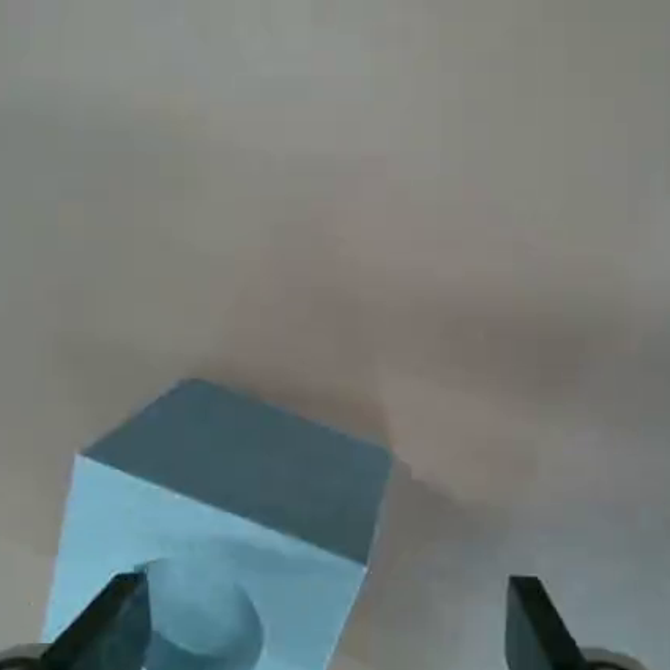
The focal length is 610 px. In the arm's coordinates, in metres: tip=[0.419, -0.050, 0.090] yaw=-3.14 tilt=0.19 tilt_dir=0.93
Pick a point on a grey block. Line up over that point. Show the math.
Grey block: pixel (243, 503)
Where the gripper would land: (350, 523)
Offset right in the picture ≈ -0.032 m
Offset up in the picture ≈ 0.007 m
Picture right, in the arm's axes = (cos(yaw), sin(yaw)) = (cos(-3.14), sin(-3.14)) = (-1.000, -0.002)
Picture up, in the arm's axes = (-sin(yaw), cos(yaw)) = (0.002, -1.000)
Move = offset right × picture right + offset up × picture up = -0.032 × (-1.000, -0.002) + 0.007 × (0.002, -1.000) = (0.032, -0.007) m
New position = tip + move = (0.419, -0.050) + (0.032, -0.007) = (0.451, -0.057) m
Length of the move = √(0.032² + (-0.007)²) = 0.033 m
Lined up to begin with (within 0.02 m)? 0.033 ≥ 0.02, so no
